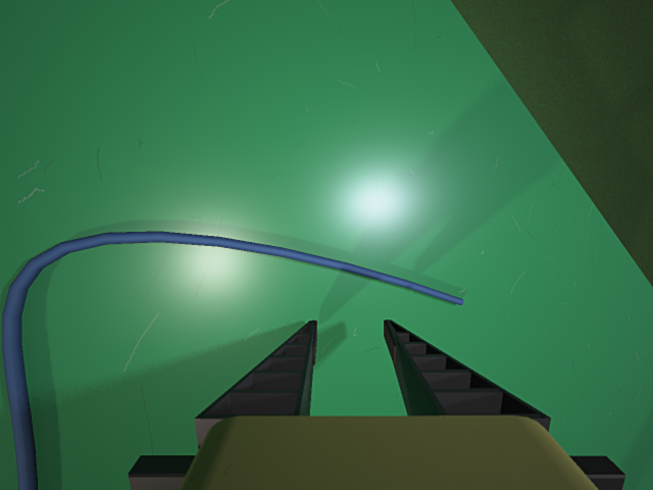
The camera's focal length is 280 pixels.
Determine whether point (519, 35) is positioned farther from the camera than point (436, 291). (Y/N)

Y

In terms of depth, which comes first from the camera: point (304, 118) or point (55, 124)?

Point (55, 124)

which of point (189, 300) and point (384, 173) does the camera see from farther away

Point (384, 173)

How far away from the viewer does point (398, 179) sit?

18.1 centimeters

